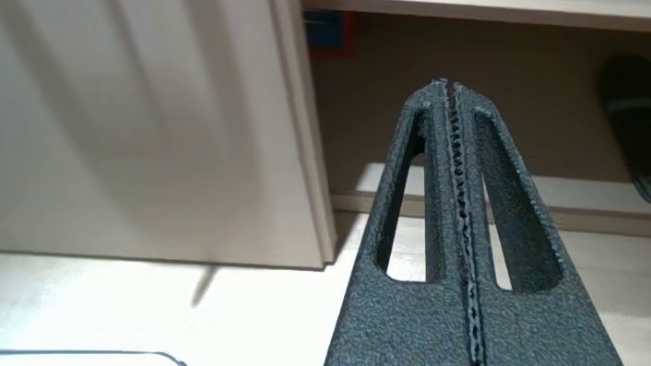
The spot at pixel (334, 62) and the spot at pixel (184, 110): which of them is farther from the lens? spot at pixel (334, 62)
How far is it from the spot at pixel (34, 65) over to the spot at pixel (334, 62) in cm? 51.7
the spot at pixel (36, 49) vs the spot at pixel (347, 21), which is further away spot at pixel (347, 21)
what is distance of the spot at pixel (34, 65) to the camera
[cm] 58.2
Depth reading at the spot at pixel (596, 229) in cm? 87.4
